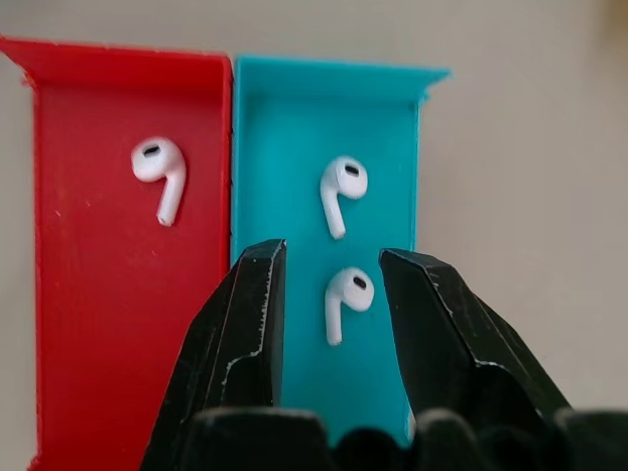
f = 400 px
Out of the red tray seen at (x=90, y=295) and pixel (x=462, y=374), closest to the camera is pixel (x=462, y=374).
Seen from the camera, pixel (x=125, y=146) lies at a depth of 154 mm.
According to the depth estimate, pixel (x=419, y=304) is 77 mm from the camera.
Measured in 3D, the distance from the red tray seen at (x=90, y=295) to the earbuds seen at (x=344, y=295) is 102 mm.
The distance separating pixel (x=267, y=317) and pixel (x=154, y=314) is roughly 111 mm.
